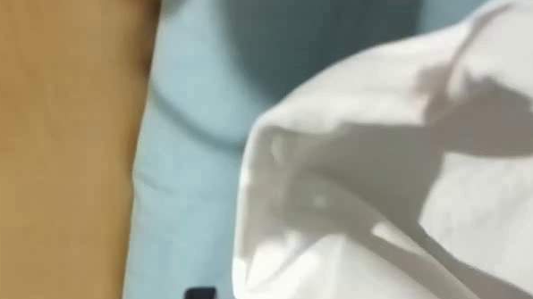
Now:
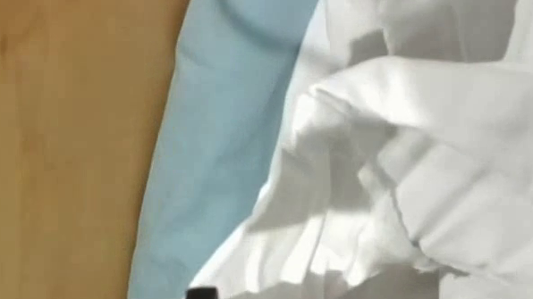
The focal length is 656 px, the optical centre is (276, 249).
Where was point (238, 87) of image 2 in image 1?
[207, 209]
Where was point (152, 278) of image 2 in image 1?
out of view
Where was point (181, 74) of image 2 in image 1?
[141, 202]
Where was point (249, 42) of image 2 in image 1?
[213, 160]
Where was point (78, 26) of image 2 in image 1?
[16, 175]
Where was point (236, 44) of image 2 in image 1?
[198, 164]
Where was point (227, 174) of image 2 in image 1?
out of view
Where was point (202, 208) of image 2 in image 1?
out of view
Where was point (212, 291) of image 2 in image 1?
on the gripper
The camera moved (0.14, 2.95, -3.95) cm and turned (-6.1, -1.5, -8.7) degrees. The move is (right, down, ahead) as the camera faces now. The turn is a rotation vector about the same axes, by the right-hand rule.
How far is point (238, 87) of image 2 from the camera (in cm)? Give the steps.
Same point in image 1: (207, 209)
Lens distortion: small
Without the rotation = (207, 209) rotated by (6.1, 1.5, 8.7) degrees = (236, 130)
Parallax in y = 130 - 87 = 43 px
Pixels from centre = 130 - 249 = -119 px
Depth = (focal length * move down - pixels from centre * move ahead) / parallax = (656 * 2.95 - (-119) * (-3.95)) / 43 = (1935.2 - 470.05) / 43 = 1465.15 / 43 = 34.1 cm
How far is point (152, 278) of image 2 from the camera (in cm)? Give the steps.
Same point in image 1: out of view, so can't triangulate
Depth by eye ~ 45.4 cm
